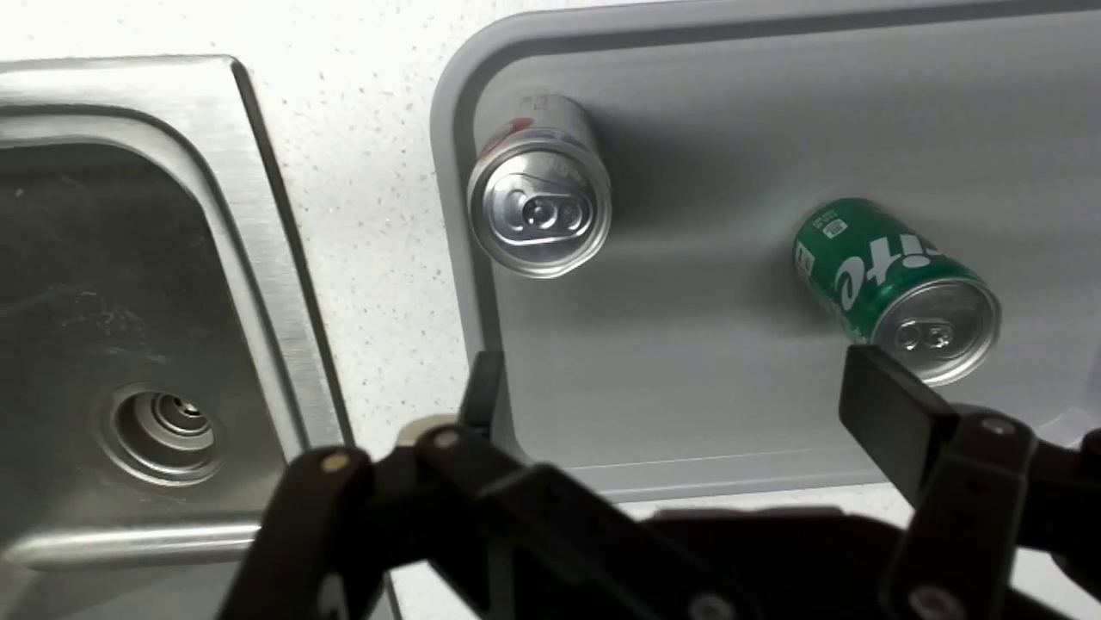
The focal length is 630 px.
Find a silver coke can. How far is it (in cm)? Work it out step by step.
Pixel: (540, 186)
Opposite edges: (468, 193), (609, 181)
Size in the image = sqrt((609 - 468)^2 + (193 - 181)^2) = 142 px
Physical size: about 5.3 cm
Depth = focal length * physical size / size in the image = 630 * 5.3 / 142 = 23.5 cm
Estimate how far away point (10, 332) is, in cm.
52.0
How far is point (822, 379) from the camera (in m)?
0.403
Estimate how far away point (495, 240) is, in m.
0.245
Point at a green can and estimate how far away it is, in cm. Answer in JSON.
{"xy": [912, 302], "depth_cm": 26.2}
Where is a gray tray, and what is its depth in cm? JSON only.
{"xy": [774, 106], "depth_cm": 32.6}
